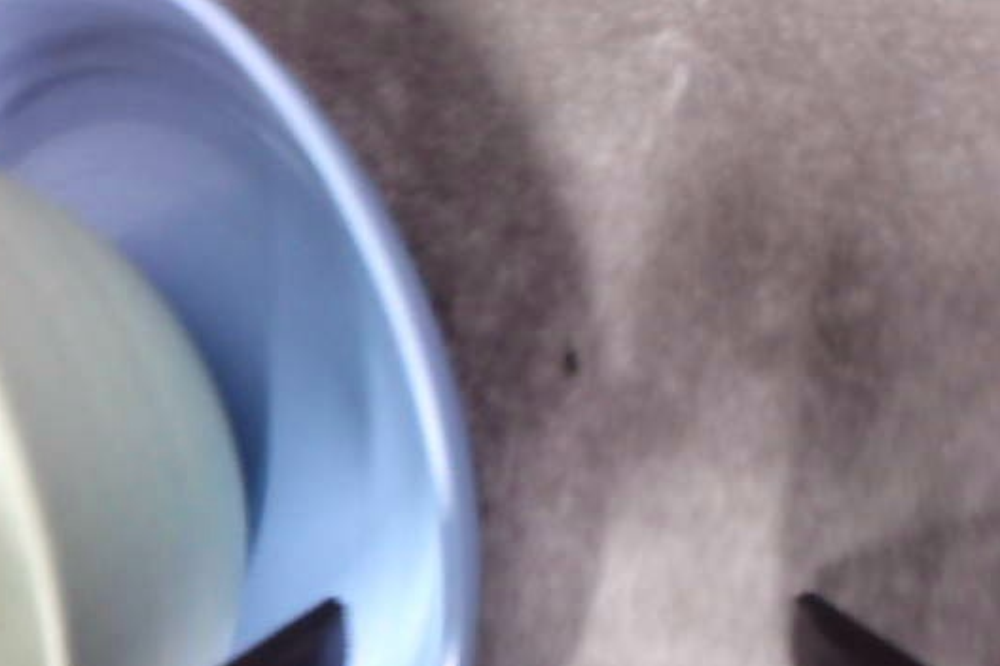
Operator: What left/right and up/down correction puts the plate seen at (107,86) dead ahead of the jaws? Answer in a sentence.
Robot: The in-plane displacement between the gripper axis and the plate seen at (107,86) amounts to 9.1 centimetres left and 7.2 centimetres up.
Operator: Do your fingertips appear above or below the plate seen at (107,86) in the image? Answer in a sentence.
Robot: In the image, the fingertips are below the plate seen at (107,86).
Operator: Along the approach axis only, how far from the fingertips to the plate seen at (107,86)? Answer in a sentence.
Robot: Only counting the approach direction, the plate seen at (107,86) is forward of the fingertip plane by 7.8 centimetres.
